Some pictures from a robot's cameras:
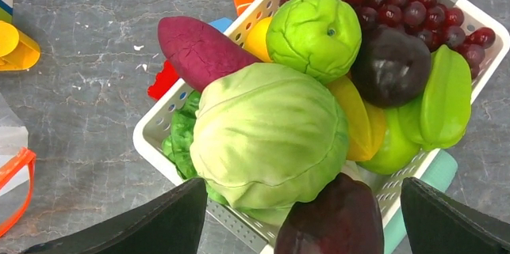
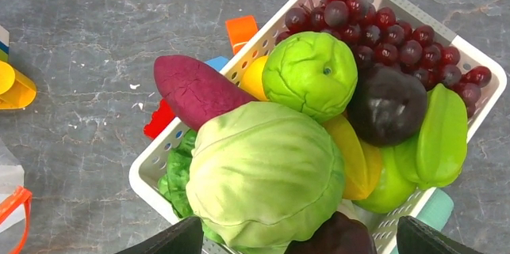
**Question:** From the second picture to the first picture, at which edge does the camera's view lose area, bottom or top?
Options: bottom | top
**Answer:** top

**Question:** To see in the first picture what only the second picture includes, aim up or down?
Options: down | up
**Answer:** up

